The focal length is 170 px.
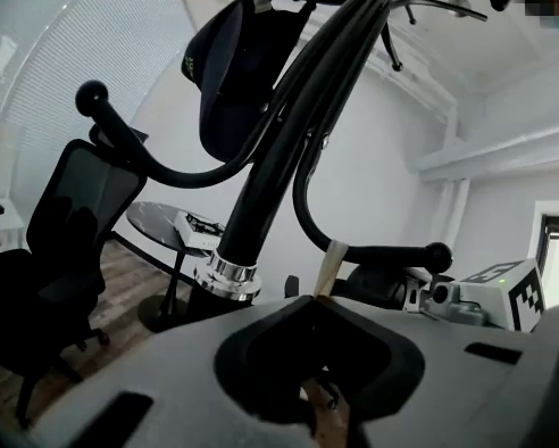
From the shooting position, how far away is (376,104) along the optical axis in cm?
137.2

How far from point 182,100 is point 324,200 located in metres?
1.75

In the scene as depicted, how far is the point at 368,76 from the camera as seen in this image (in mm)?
1341

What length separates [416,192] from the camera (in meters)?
1.44

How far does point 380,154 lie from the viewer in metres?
1.42

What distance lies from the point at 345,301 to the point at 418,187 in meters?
2.00

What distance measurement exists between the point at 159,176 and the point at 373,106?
2.03 meters

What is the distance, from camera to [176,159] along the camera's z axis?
4.909ft

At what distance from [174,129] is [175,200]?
2.298 feet

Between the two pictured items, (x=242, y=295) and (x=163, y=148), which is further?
(x=163, y=148)

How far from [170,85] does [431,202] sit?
3.08 m

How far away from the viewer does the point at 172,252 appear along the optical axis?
161.6 centimetres

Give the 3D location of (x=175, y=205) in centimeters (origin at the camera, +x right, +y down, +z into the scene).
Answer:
(-98.9, -16.4, 154.9)

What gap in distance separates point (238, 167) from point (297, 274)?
1.53 metres

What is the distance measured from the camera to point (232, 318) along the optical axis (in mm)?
82

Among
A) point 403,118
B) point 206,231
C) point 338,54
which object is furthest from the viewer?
point 403,118

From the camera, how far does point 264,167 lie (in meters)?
0.12

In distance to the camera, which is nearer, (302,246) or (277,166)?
(277,166)

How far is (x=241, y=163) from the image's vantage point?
0.11m

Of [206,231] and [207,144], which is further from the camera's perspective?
[206,231]

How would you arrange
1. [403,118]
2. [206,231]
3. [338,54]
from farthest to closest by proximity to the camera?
[403,118] → [206,231] → [338,54]

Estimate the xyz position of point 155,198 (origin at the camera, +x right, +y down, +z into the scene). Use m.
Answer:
(-1.219, -0.227, 1.533)

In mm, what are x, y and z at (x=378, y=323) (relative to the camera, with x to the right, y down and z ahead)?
(43, 46, 64)
